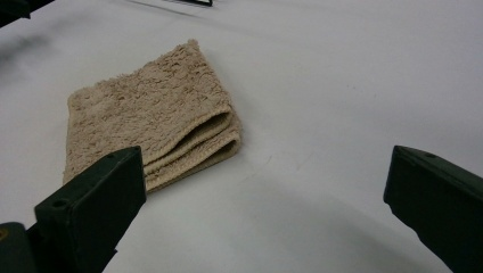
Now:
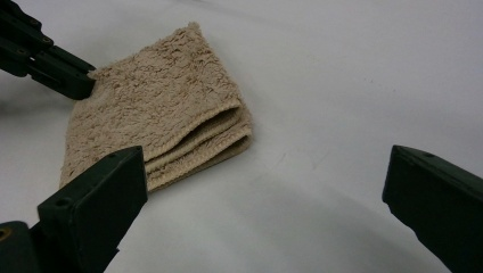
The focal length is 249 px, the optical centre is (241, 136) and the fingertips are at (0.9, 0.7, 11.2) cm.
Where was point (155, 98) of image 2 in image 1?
[154, 106]
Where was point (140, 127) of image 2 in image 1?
[139, 133]
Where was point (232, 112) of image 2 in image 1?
[223, 116]
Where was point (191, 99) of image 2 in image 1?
[187, 107]
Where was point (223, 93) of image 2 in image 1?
[216, 100]
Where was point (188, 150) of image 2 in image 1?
[182, 154]
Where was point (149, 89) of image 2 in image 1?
[149, 98]
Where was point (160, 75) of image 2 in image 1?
[159, 86]
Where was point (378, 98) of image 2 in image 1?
[361, 103]
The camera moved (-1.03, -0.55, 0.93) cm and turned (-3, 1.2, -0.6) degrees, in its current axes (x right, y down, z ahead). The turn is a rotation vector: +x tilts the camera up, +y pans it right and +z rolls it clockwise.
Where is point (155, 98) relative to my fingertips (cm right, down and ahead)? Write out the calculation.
In image 1: (154, 106)
Lens distortion: small
With the camera's turn undone = (154, 106) rotated by (3, -1.2, 0.6) degrees = (148, 91)
Parallax in x = 148 - 155 = -7 px, too small to triangulate
Depth by eye ≈ 17.6 cm
Right of the camera = (x - centre x) * depth / focal length = (155 - 241) * 17.6 / 249 = -6.1 cm
Down from the camera = (y - centre y) * depth / focal length = (98 - 136) * 17.6 / 249 = -2.7 cm
From the fingertips = (right, down, depth) - fingertips = (-6.1, -2.7, 17.6) - (0.9, 0.7, 11.2) = (-7.0, -3.4, 6.4) cm
Would closing now pinch that exact spot? no
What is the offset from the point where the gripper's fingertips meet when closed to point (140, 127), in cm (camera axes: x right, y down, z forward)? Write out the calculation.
In image 1: (139, 133)
Lens distortion: small
With the camera's turn undone = (139, 133) rotated by (3, -1.2, 0.6) degrees = (133, 119)
Parallax in y = 119 - 127 = -8 px, too small to triangulate
Depth by eye ≈ 16.3 cm
Right of the camera = (x - centre x) * depth / focal length = (140 - 241) * 16.3 / 249 = -6.6 cm
Down from the camera = (y - centre y) * depth / focal length = (127 - 136) * 16.3 / 249 = -0.6 cm
From the fingertips = (right, down, depth) - fingertips = (-6.6, -0.6, 16.3) - (0.9, 0.7, 11.2) = (-7.5, -1.3, 5.1) cm
Would closing now pinch that exact spot? no
